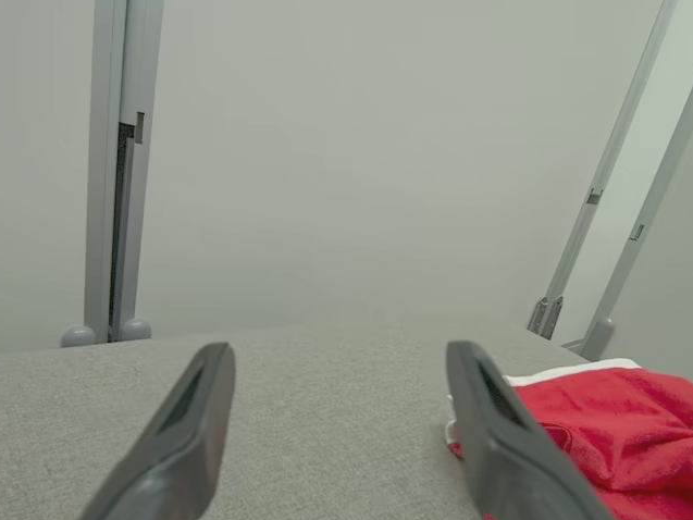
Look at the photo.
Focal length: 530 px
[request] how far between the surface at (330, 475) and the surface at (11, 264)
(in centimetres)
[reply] ~47.7 centimetres
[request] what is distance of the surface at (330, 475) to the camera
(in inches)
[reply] ~11.2 inches
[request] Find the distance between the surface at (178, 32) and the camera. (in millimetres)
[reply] ~619 millimetres
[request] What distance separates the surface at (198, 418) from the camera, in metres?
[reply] ~0.079 metres
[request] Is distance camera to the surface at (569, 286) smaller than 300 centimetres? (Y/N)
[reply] Y
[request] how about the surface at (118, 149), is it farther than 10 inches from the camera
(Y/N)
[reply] Y
